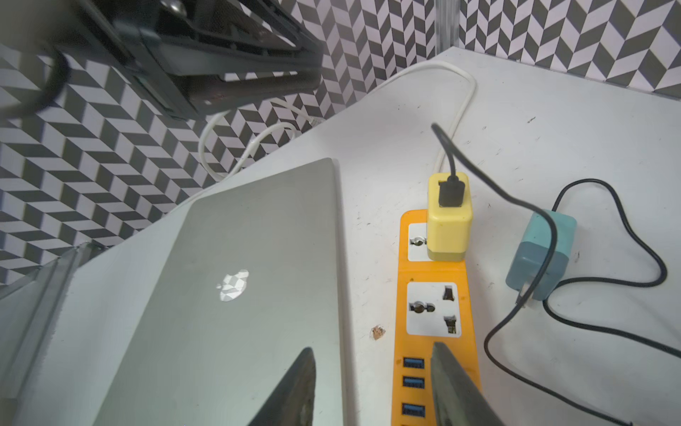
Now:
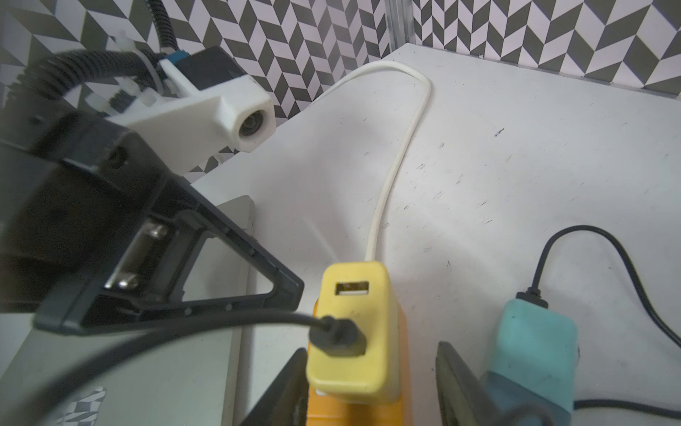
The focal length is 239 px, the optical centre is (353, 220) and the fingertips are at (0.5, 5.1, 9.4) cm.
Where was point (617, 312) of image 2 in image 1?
[607, 233]
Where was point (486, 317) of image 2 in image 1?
[516, 235]
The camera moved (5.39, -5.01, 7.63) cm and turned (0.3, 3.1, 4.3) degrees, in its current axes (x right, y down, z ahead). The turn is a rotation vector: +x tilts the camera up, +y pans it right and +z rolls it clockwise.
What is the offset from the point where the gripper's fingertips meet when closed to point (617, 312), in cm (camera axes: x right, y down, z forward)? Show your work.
In image 1: (607, 233)
Lens distortion: small
With the camera's turn undone = (607, 233) rotated by (-0.3, -3.1, -4.3) degrees = (581, 216)
Parallax in y = 216 - 312 = -96 px
Pixels from centre = 216 - 220 = -4 px
Depth = (focal length * move down - pixels from centre * move ahead) / parallax = (239 * (-5.01) - (-4) * 7.63) / (-96) = (-1197.39 - (-30.52)) / (-96) = -1166.87 / (-96) = 12.2 cm
Right of the camera ≈ 13.5 cm
Down from the camera ≈ 4.4 cm
Offset = (right, down, depth) - fingertips = (13.5, 4.4, 12.2) - (0.5, 5.1, 9.4) = (13.0, -0.7, 2.8) cm
Would closing now pinch that exact spot? no
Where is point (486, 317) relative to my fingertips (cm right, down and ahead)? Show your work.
In image 1: (516, 235)
Lens distortion: small
With the camera's turn undone = (516, 235) rotated by (-0.3, -3.1, -4.3) degrees = (498, 224)
Parallax in y = 224 - 317 = -93 px
Pixels from centre = 224 - 220 = 4 px
Depth = (focal length * move down - pixels from centre * move ahead) / parallax = (239 * (-5.01) - 4 * 7.63) / (-93) = (-1197.39 - 30.52) / (-93) = -1227.91 / (-93) = 13.2 cm
Right of the camera ≈ 7.3 cm
Down from the camera ≈ 5.0 cm
Offset = (right, down, depth) - fingertips = (7.3, 5.0, 13.2) - (0.5, 5.1, 9.4) = (6.8, -0.1, 3.8) cm
Would closing now pinch that exact spot? no
